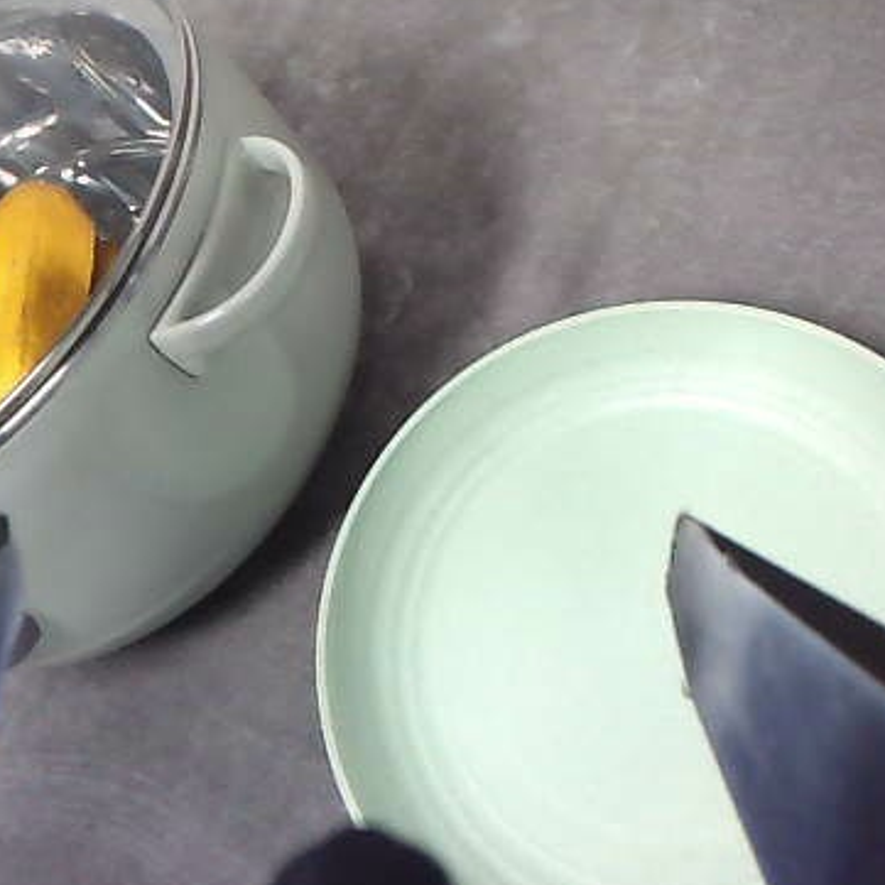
What's the along-axis gap between the gripper tips and the yellow-orange corn near x=28, y=290?
Approx. 26.8 centimeters.
Sideways move to line up with the yellow-orange corn near x=28, y=290, please.
Should be 11.6 centimeters left.
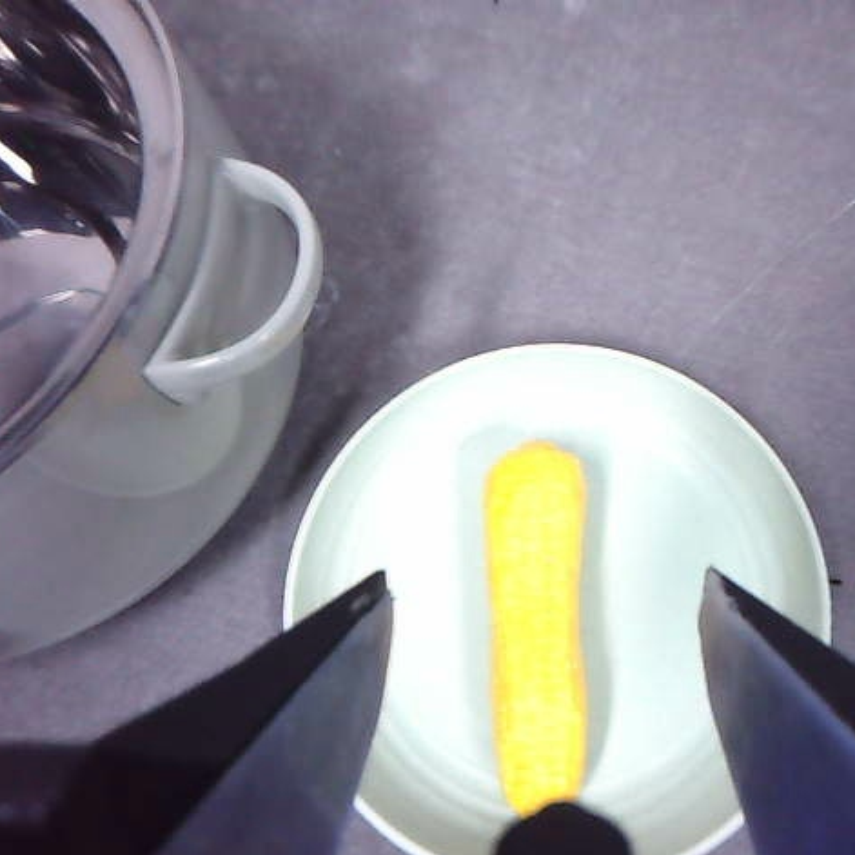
What's the along-axis gap between the gripper tips and the plate near x=717, y=474?
Approx. 18.8 centimeters.
Sideways move to line up with the plate near x=717, y=474, please.
Should be 6.9 centimeters right.
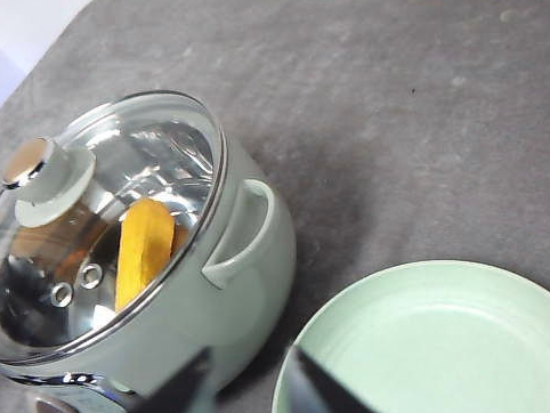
What's the along-axis gap between the gripper tips and the plate near x=449, y=377?
Approx. 16.3 centimeters.
Sideways move to line up with the plate near x=449, y=377, please.
Should be 12.5 centimeters right.
